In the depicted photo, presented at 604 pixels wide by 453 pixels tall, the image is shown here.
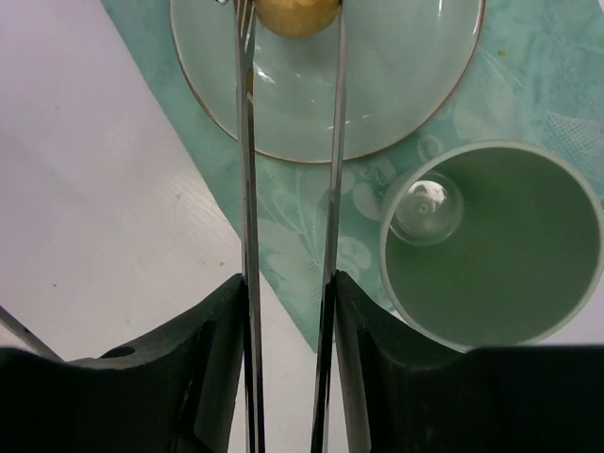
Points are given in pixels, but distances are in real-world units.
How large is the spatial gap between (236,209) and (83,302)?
16.1cm

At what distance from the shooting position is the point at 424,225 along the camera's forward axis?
266mm

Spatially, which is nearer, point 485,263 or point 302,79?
point 485,263

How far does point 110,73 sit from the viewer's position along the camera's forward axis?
10.65 inches

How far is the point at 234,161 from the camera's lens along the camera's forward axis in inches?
10.63

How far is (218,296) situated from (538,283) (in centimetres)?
14.2

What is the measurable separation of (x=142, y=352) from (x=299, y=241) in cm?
21.2

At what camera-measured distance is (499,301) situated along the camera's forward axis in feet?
0.580

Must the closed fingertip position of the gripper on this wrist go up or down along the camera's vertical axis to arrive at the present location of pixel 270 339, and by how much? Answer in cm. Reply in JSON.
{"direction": "down", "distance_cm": 7.0}

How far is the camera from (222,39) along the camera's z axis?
248 millimetres

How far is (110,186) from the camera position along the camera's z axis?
0.289m

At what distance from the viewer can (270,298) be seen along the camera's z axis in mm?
296

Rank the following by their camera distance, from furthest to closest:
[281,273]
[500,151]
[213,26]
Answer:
[281,273]
[213,26]
[500,151]

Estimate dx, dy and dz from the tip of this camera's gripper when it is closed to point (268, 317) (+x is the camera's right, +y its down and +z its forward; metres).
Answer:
(-0.023, 0.052, 0.151)

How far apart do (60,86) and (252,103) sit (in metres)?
0.151

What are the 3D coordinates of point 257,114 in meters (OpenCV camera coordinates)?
(-0.032, -0.078, 0.253)

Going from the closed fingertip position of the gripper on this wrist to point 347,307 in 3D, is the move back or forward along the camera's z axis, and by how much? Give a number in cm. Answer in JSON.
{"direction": "back", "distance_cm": 4.7}

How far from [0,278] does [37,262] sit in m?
0.040

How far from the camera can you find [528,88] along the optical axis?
24.0 centimetres

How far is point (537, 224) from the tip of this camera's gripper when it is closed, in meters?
0.118

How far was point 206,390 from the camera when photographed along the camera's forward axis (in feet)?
0.262

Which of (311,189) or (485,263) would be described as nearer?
(485,263)

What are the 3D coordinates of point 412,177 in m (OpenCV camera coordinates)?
(0.044, -0.020, 0.149)

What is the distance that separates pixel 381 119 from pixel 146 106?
170 millimetres

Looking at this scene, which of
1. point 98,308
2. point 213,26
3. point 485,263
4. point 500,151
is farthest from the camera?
point 98,308

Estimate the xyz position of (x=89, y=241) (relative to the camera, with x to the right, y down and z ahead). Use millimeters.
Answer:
(-175, 10, 301)

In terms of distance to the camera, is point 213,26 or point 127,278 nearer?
point 213,26
